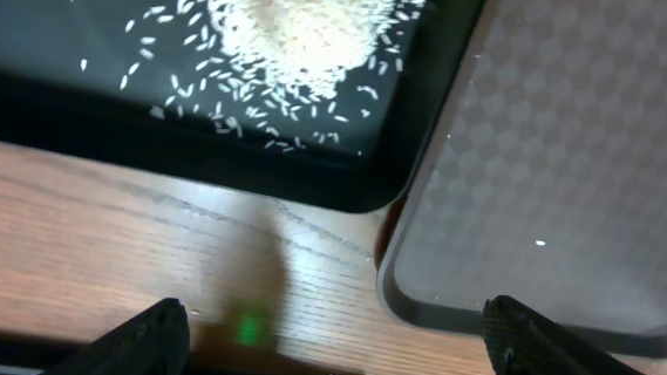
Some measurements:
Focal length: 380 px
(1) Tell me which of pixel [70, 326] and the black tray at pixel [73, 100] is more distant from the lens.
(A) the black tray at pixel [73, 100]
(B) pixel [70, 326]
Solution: B
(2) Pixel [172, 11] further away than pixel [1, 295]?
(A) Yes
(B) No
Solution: B
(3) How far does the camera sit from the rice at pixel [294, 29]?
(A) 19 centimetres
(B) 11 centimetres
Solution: A
